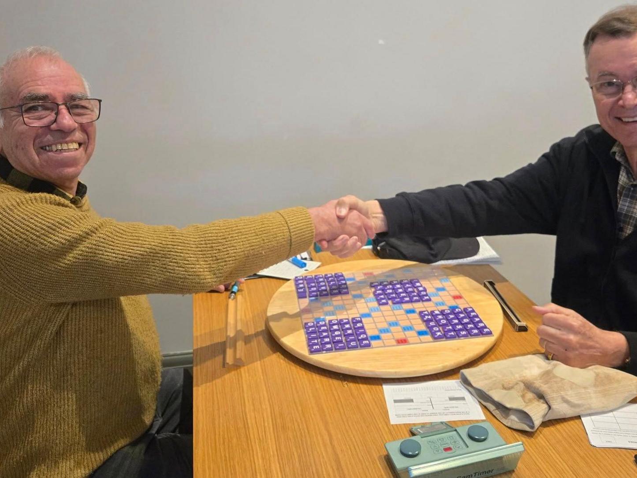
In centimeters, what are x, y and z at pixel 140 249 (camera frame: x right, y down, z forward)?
(-33, 2, 103)

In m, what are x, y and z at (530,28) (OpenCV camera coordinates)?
(0.88, -0.88, 2.16)

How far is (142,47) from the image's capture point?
2.01m

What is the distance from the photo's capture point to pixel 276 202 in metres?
2.28

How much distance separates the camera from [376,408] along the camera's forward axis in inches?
39.2

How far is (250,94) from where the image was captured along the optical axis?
2117mm

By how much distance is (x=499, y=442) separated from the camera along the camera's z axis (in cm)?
83

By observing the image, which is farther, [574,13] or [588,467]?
[574,13]

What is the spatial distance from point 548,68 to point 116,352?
202 centimetres

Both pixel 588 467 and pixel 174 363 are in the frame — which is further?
pixel 174 363

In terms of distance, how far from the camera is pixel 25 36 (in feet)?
6.41

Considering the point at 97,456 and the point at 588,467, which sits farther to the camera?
the point at 97,456

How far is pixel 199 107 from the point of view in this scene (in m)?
2.11

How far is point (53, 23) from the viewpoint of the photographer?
1946 millimetres

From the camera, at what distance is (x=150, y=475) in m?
1.20

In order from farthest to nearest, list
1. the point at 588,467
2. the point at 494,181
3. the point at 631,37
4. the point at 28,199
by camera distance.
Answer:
the point at 494,181 → the point at 631,37 → the point at 28,199 → the point at 588,467

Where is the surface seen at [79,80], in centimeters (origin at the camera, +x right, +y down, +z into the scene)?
(-55, -36, 127)

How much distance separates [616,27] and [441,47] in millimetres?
940

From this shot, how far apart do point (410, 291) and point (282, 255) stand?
1.25 feet

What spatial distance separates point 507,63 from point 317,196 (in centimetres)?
98

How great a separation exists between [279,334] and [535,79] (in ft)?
5.62

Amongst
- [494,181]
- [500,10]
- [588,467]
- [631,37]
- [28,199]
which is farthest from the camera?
[500,10]

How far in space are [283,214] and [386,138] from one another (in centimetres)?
114
